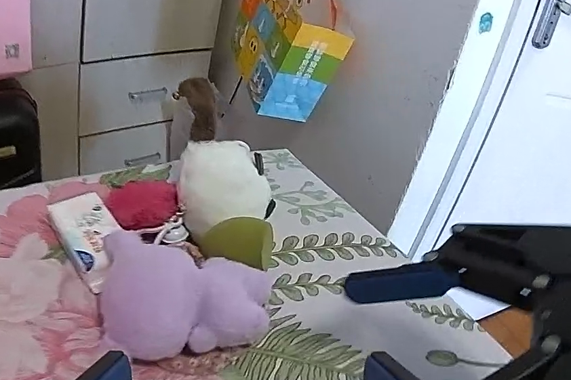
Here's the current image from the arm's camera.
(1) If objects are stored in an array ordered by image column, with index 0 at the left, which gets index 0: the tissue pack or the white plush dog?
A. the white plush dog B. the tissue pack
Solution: B.
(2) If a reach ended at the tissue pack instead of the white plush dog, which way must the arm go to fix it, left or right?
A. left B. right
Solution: B.
